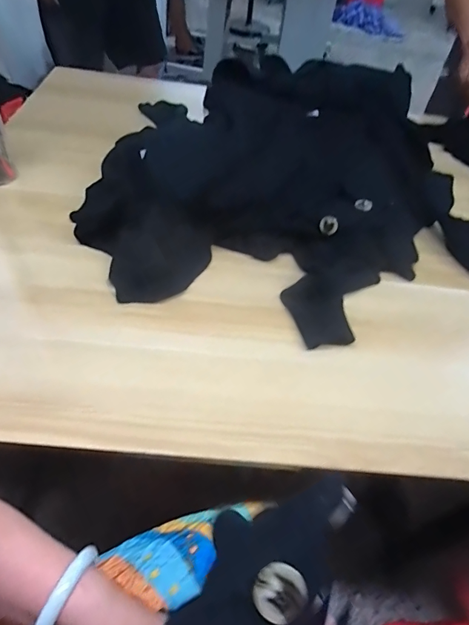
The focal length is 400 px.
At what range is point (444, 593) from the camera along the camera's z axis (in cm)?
86.6

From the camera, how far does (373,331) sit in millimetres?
575

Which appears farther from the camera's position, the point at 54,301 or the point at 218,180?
the point at 218,180

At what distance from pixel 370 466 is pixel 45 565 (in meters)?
0.33

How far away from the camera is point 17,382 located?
0.47 metres

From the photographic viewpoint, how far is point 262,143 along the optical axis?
2.057 feet

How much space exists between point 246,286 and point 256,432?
0.758 feet

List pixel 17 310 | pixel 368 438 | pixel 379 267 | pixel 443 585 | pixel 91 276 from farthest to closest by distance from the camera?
pixel 443 585 > pixel 379 267 > pixel 91 276 > pixel 17 310 > pixel 368 438

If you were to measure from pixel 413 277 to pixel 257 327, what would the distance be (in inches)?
11.37

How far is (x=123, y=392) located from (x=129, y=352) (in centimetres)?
5.7

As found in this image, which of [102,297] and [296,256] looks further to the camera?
[296,256]

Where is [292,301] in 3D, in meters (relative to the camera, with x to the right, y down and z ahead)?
(0.085, -0.016, 0.587)

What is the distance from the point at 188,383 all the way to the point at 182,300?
13.4cm

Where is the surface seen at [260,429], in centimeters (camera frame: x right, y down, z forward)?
(3.1, 13.8, 46.8)

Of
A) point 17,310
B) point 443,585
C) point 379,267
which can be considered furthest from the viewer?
point 443,585

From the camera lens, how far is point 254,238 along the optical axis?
2.081 ft

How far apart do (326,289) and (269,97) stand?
32.7 cm

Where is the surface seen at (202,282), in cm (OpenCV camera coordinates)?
(-4.8, -4.5, 60.0)

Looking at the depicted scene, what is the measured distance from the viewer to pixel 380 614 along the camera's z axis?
95.4 cm

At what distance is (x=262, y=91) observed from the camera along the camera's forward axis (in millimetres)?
637

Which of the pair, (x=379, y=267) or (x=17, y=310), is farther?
(x=379, y=267)

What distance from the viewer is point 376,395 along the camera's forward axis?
20.07 inches

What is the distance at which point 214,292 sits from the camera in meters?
0.59
